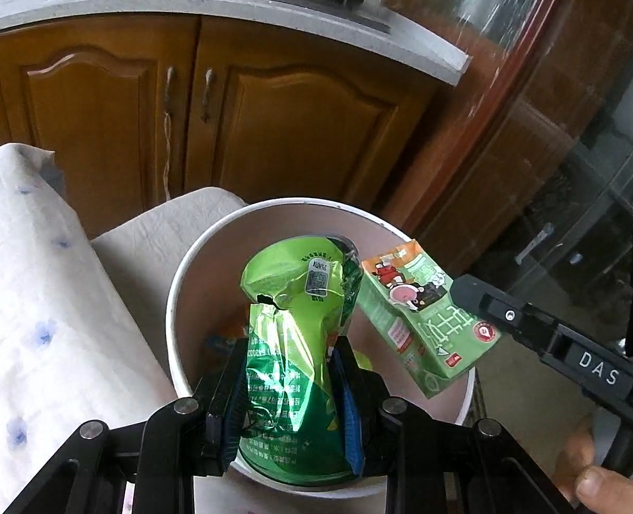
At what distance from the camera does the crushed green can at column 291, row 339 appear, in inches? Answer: Roughly 3.7 inches
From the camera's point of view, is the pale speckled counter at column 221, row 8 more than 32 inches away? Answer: No
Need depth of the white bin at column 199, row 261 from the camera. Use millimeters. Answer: Roughly 188 millimeters
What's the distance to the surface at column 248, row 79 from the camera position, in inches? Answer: Roughly 19.8 inches
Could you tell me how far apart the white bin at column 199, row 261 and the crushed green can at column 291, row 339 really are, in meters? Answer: Roughly 0.115 meters
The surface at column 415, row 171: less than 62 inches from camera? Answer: Yes
